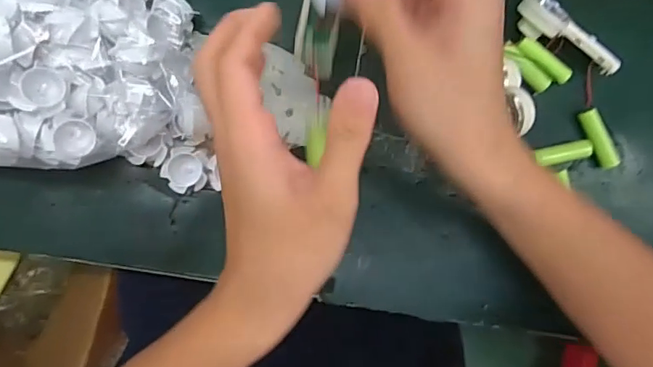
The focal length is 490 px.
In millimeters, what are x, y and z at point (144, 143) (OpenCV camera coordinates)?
(-128, -29, 341)

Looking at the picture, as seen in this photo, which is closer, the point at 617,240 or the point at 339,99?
the point at 339,99

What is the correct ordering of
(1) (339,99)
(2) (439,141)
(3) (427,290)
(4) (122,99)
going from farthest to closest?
(3) (427,290) → (4) (122,99) → (2) (439,141) → (1) (339,99)

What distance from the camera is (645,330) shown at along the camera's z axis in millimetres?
317

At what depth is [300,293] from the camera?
23.4 centimetres

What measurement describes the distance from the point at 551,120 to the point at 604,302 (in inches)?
5.97

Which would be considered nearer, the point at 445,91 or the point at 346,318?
the point at 445,91

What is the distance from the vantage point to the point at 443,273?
39.5 cm

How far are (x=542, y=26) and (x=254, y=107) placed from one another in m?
0.265

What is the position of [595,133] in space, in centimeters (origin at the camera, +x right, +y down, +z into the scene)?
(21.9, -4.2, 39.4)

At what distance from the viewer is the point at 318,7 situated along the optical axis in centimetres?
24.2

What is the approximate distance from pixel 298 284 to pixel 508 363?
1124 millimetres

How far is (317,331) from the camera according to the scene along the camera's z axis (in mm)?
577

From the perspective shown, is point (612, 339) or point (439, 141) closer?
point (439, 141)

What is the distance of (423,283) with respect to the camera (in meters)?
0.394

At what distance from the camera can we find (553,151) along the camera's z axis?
0.394m

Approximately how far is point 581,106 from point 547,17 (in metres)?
0.085

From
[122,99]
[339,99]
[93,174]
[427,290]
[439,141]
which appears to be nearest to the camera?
[339,99]

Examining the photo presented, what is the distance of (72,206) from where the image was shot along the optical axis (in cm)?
35.3

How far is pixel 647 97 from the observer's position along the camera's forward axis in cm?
42.1

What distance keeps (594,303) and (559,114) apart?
157mm

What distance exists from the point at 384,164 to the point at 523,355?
3.208 ft

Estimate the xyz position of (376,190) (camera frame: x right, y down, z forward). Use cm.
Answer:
(3.9, 0.4, 38.3)
